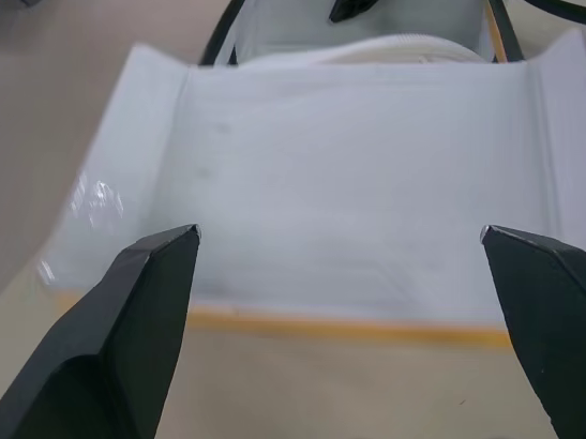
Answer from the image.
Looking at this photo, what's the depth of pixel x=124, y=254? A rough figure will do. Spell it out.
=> eight centimetres
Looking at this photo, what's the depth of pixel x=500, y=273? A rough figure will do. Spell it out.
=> nine centimetres
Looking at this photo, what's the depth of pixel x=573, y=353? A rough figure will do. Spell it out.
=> seven centimetres
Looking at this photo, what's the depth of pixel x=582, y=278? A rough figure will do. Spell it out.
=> seven centimetres
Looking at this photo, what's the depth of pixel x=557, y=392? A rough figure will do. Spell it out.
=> seven centimetres
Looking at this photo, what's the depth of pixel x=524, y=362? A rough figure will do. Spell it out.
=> eight centimetres
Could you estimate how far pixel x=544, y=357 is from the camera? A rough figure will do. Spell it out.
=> seven centimetres
